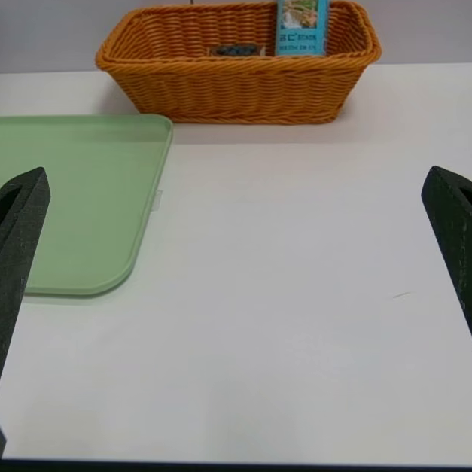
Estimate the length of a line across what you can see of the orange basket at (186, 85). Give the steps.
Actual span ≈ 26.7 cm
Edges: (99, 67), (374, 61)
Span in pixels = √((374 - 99)² + (67 - 61)²) = 275 px
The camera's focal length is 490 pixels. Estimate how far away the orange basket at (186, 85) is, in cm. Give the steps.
Distance from the camera = focal length × actual span / span in pixels = 490 × 26.7 / 275 = 47.6 cm
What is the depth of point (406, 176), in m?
0.454
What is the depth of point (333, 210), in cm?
42.2
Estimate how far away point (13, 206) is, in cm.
10.8
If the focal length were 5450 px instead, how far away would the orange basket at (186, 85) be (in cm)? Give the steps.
Distance from the camera = focal length × actual span / span in pixels = 5450 × 26.7 / 275 = 529.1 cm
